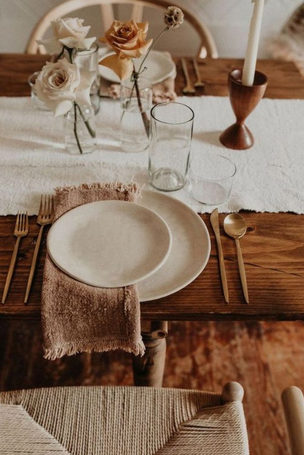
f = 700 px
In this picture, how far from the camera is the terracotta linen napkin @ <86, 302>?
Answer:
It's about 96.0 cm away.
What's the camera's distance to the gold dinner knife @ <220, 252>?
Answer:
Around 105.6 cm.
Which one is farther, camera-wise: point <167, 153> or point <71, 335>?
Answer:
Point <167, 153>, by depth.
